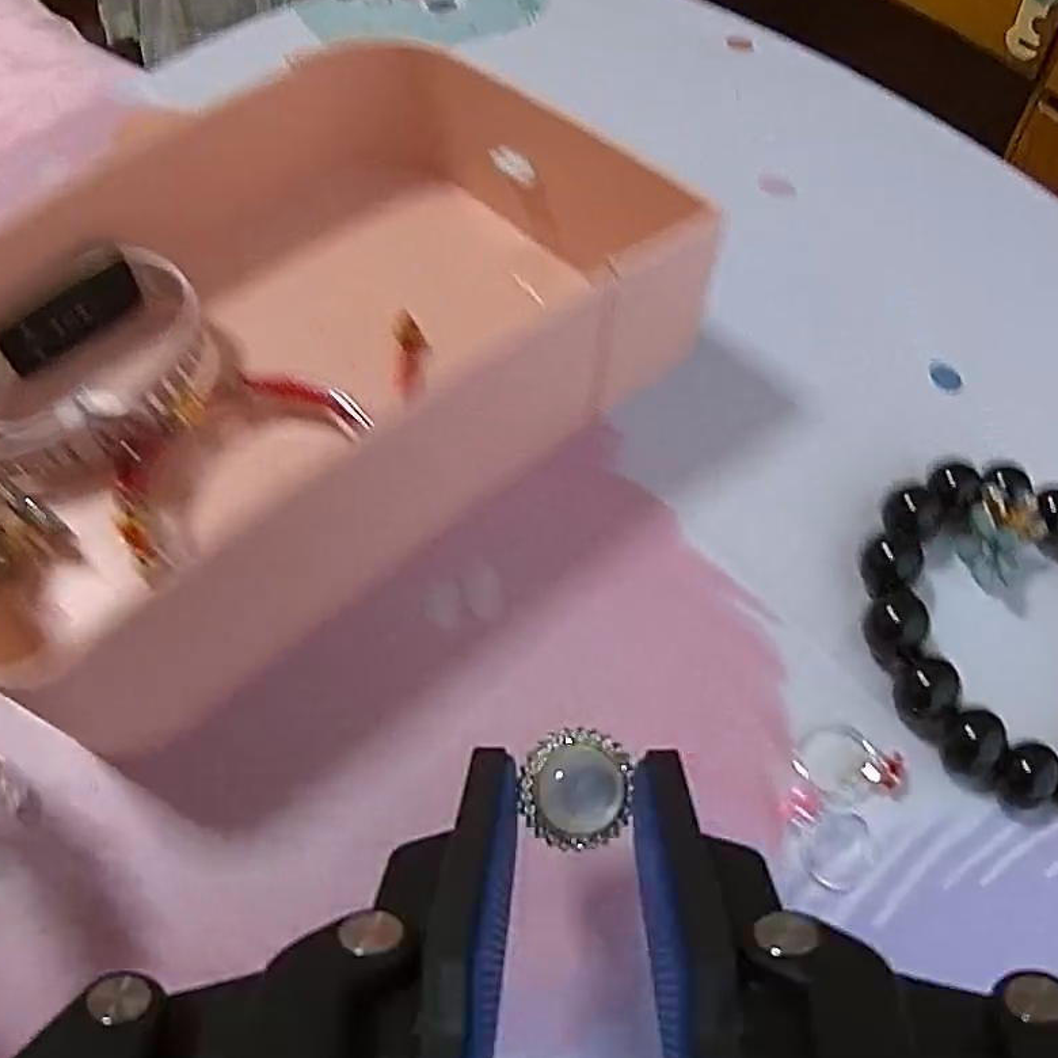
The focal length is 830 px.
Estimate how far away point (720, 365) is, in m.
0.21
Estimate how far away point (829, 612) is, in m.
0.18
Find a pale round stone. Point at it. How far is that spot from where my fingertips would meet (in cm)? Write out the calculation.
Where the fingertips would meet: at (581, 785), depth ≈ 12.9 cm
Pale round stone: at (574, 791), depth ≈ 13.4 cm
Forward = object depth - fingertip depth = 13.4 - 12.9 = 0.5 cm
Right of the fingertips ≈ -0.1 cm
Down from the fingertips ≈ 0.2 cm
Total distance = √(forward² + right² + down²) = √(0.5² + (-0.1)² + 0.2²) = 0.5 cm
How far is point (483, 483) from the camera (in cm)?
18.3
